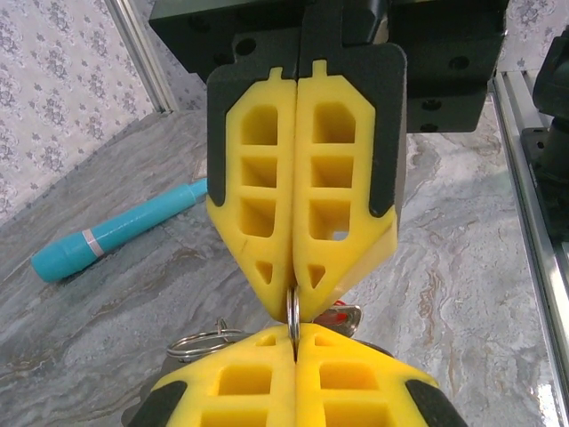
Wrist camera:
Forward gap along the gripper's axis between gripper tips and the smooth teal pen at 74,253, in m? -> Roughly 0.273 metres
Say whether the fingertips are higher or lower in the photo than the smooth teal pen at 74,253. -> Lower
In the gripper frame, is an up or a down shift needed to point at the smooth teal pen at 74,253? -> Down
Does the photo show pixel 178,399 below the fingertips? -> Yes
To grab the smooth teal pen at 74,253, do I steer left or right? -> Left
